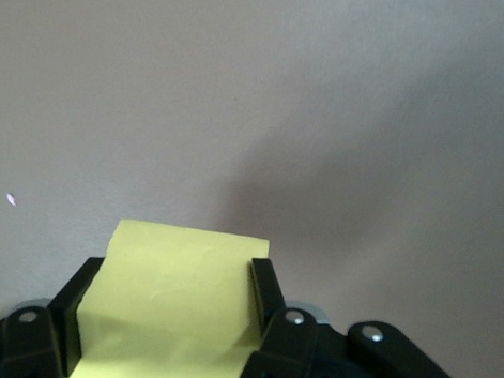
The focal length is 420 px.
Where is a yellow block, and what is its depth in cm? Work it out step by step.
Location: (173, 306)
Edge pixels: (81, 301), (258, 318)
Span in pixels = √((258 − 81)² + (318 − 301)²) = 178 px
True span ≈ 5.3 cm
Depth = focal length × true span ÷ span in pixels = 420 × 5.3 ÷ 178 = 12.5 cm
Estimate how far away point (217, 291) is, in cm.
13.1
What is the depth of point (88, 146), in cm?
29.1
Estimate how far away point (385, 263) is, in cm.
26.3
